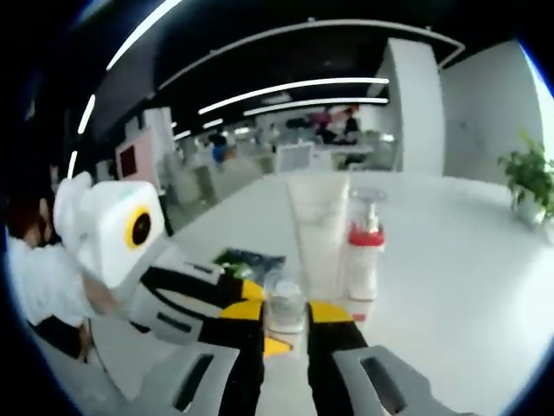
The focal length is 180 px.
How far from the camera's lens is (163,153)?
3.056 metres

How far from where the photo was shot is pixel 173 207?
10.137 feet

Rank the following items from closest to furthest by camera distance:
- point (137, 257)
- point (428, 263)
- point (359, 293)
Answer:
point (137, 257) < point (359, 293) < point (428, 263)

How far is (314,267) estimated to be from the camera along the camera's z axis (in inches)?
7.57

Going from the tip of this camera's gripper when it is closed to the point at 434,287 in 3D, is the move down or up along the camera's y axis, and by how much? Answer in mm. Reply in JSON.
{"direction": "down", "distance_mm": 60}

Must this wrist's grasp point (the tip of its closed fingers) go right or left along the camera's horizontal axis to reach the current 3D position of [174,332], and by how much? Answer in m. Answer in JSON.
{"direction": "left", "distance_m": 0.088}

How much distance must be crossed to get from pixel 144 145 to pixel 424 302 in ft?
2.756

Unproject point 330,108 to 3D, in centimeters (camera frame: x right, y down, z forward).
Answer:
(85.4, -219.7, 322.6)

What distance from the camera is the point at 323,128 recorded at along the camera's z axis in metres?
3.440

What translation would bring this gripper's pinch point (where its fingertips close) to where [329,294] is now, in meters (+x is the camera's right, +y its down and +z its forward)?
(0.038, 0.038, 0.077)

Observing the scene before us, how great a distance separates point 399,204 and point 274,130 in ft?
12.217

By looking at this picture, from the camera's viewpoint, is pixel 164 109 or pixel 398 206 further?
pixel 164 109

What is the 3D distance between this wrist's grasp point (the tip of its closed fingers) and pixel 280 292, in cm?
2.7

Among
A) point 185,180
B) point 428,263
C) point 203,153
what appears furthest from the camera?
point 185,180

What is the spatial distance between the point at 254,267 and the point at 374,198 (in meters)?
0.254

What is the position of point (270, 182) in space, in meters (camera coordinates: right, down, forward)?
(-0.094, -0.181, 0.962)

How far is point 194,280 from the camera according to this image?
0.134 metres

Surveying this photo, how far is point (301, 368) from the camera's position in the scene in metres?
0.155

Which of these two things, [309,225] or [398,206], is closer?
[309,225]

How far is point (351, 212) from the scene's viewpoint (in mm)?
167

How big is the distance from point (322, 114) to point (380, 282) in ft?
12.506

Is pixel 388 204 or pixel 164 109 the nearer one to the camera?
pixel 388 204

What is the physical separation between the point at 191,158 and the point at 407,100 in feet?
11.902

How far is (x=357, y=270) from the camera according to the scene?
0.497 feet

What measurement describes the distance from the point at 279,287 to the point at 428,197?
0.692 meters

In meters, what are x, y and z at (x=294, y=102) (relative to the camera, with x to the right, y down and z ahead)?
(0.135, -2.382, 3.326)

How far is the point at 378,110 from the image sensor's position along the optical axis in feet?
9.629
